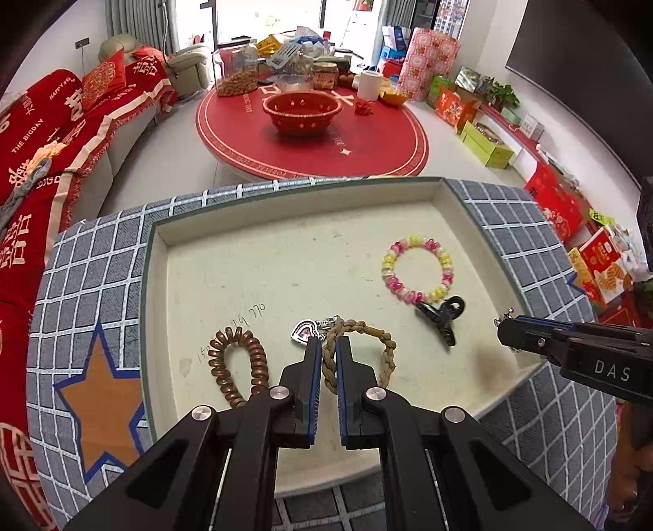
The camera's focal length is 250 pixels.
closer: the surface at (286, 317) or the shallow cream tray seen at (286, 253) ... the surface at (286, 317)
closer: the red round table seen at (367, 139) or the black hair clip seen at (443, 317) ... the black hair clip
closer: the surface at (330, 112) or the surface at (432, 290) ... the surface at (432, 290)
